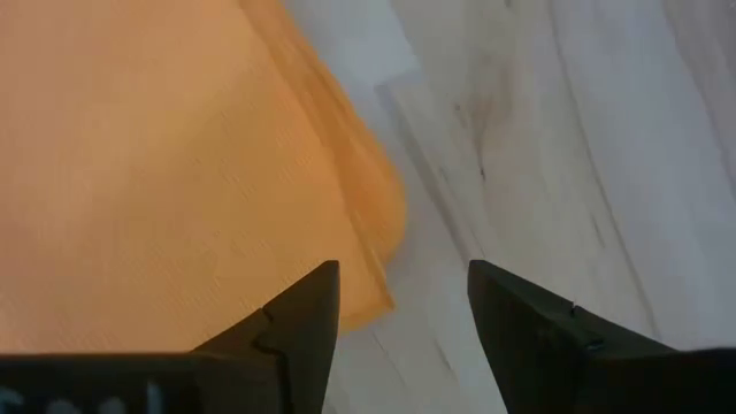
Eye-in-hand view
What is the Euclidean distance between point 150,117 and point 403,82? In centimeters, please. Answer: about 9.7 centimetres
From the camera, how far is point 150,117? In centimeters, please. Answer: about 13.7 centimetres
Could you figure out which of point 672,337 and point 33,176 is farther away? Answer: point 672,337
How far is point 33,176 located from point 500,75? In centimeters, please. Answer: about 18.2 centimetres
